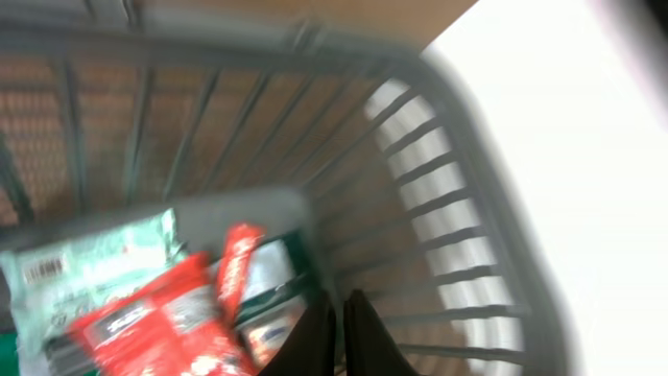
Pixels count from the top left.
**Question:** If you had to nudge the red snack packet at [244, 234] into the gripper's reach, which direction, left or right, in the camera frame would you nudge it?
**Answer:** right

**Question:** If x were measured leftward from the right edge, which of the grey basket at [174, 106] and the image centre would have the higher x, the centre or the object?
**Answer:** the object

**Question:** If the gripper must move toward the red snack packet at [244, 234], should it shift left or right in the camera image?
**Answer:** left

